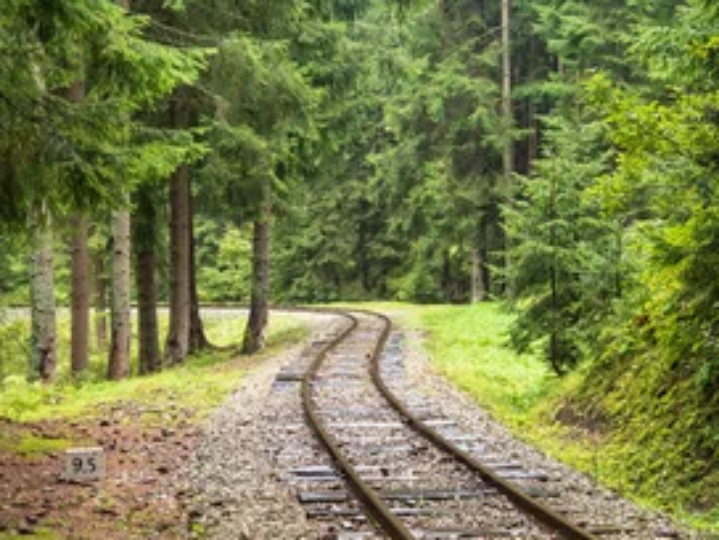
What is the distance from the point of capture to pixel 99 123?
9758 mm

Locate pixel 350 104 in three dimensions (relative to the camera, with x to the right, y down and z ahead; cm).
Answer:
(-22, -404, 2687)

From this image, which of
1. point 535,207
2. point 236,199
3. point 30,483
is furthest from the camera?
point 236,199

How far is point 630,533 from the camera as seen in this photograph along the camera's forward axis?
8.80 metres

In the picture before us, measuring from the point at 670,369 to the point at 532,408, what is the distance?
403 centimetres

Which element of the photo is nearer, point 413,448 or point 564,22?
point 413,448

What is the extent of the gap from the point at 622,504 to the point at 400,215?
106ft

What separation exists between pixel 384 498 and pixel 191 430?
524 centimetres

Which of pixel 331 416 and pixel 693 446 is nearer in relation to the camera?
pixel 693 446

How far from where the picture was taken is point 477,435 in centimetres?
1389

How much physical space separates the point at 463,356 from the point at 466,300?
22518mm

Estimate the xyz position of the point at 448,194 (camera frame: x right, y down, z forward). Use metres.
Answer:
(3.10, -2.60, 37.82)

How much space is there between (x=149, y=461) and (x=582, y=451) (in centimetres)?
520

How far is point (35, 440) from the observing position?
42.4 ft

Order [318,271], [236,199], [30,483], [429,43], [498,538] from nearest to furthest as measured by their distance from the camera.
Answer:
[498,538] → [30,483] → [236,199] → [429,43] → [318,271]

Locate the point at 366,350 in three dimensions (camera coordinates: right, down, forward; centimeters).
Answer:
(16, 186, 2478)

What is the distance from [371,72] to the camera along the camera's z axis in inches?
1114

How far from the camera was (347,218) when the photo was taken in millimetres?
49431

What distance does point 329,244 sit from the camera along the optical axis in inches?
1993

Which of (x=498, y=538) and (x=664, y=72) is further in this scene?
(x=664, y=72)

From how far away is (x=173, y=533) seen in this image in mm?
9135

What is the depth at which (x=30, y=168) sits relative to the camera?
9.81m

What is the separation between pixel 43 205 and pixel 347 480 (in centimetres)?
429
